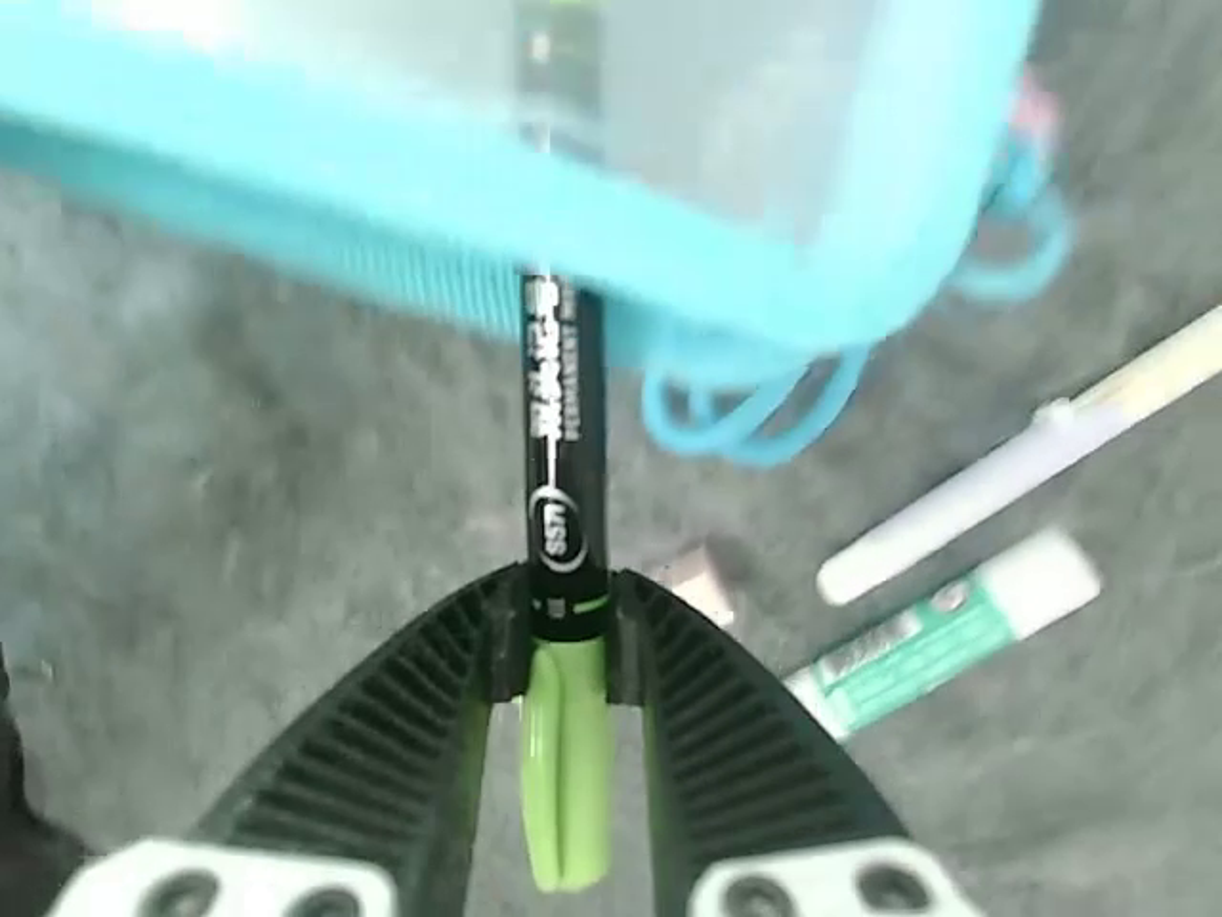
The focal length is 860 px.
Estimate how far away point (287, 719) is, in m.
0.237
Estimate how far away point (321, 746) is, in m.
0.092
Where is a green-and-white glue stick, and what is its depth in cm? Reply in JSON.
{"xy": [946, 619], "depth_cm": 21.4}
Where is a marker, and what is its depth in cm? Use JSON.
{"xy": [550, 423], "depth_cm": 12.2}
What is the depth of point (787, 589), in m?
0.221
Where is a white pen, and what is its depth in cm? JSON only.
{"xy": [1032, 461], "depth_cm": 20.0}
